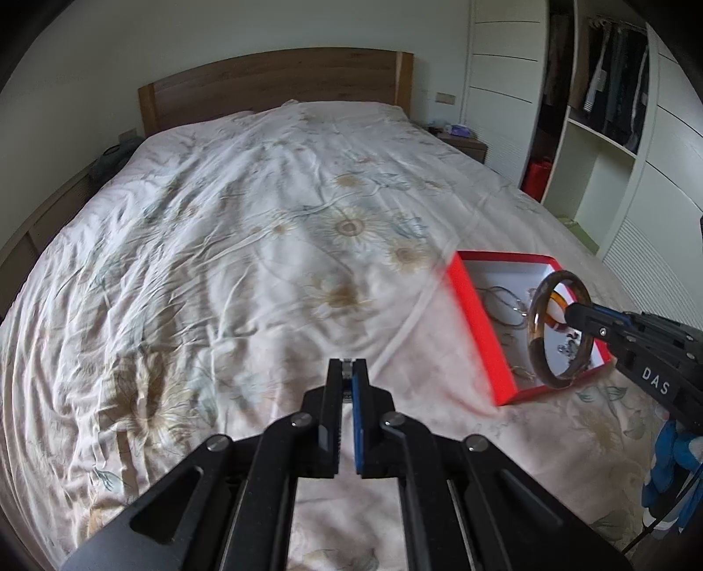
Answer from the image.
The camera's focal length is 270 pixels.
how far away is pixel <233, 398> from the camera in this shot 24.1 centimetres
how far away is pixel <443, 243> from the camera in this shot 40.6 centimetres
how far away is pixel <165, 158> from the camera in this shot 90.0 centimetres
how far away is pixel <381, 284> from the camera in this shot 35.3 centimetres
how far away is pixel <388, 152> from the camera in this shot 79.0 centimetres
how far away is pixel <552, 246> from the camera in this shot 41.3 centimetres
